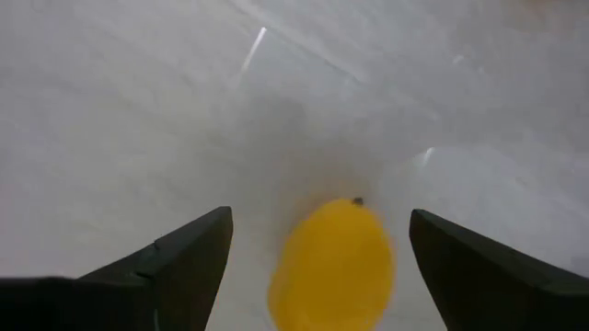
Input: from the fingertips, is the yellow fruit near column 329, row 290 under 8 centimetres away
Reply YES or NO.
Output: YES.
